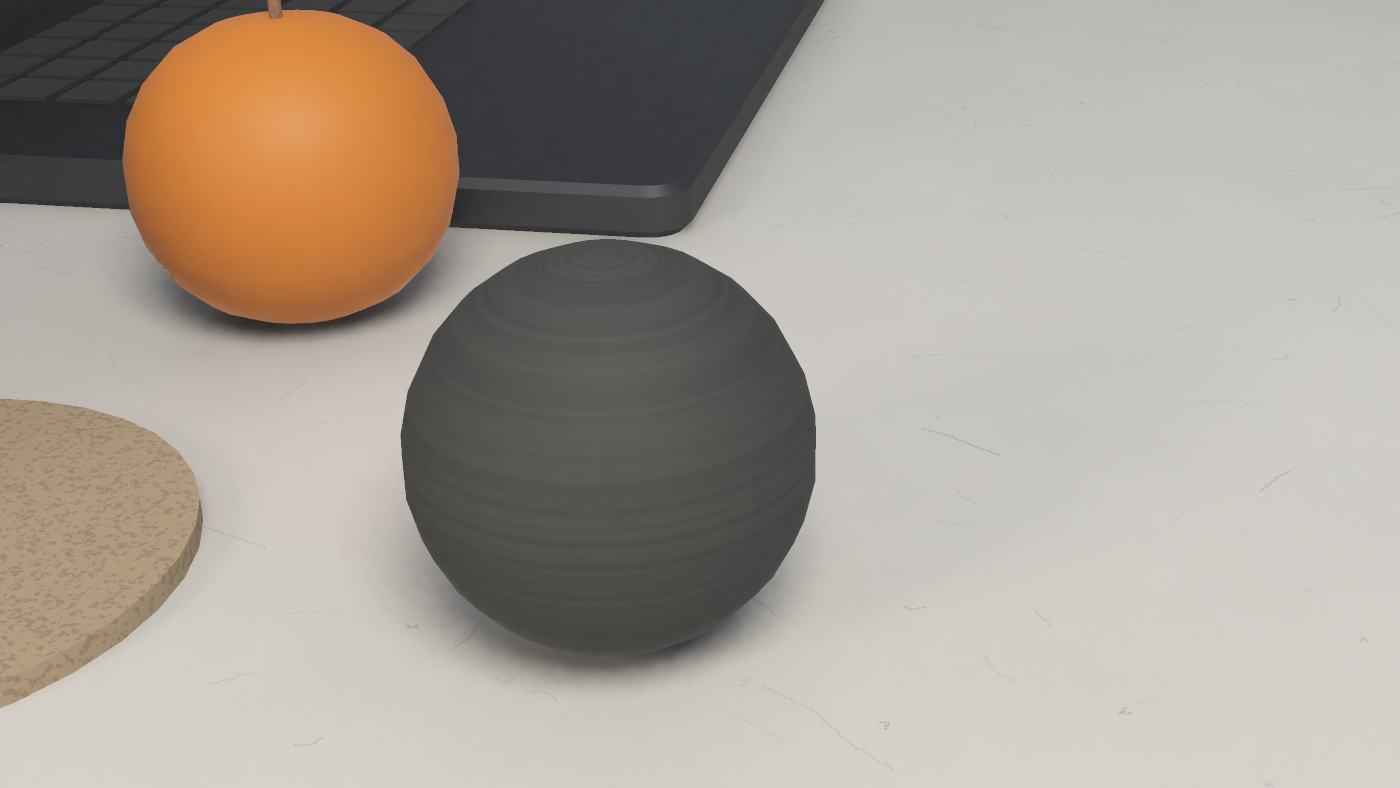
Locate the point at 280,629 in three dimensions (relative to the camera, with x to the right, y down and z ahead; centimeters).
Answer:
(-6.0, 3.4, 26.8)

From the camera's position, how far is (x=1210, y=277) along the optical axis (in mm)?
381

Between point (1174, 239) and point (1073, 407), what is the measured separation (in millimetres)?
89

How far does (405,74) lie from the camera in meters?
0.351

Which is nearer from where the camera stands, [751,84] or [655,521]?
[655,521]

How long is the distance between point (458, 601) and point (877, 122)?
9.58 inches

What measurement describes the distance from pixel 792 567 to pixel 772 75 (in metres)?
0.249

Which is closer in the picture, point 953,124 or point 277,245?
point 277,245

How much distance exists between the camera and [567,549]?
230 millimetres

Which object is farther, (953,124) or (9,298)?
(953,124)

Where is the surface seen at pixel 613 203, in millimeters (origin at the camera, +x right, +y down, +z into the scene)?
(-19, -41, 404)

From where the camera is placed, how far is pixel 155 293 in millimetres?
385

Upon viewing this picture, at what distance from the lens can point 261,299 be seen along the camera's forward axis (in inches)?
13.67

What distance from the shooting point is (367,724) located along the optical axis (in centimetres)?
24.7

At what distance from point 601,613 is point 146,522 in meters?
0.091

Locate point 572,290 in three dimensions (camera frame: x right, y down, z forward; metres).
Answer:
(-0.016, -0.013, 0.236)

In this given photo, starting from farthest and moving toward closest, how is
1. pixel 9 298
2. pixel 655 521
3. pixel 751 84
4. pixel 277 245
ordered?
pixel 751 84
pixel 9 298
pixel 277 245
pixel 655 521

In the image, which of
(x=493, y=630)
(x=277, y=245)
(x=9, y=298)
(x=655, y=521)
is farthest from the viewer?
(x=9, y=298)

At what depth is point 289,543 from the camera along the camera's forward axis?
0.953 ft

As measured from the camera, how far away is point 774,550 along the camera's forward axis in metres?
0.244

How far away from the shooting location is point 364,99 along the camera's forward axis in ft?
1.115

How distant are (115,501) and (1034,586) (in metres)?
0.144

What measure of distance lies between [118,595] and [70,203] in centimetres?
18.9
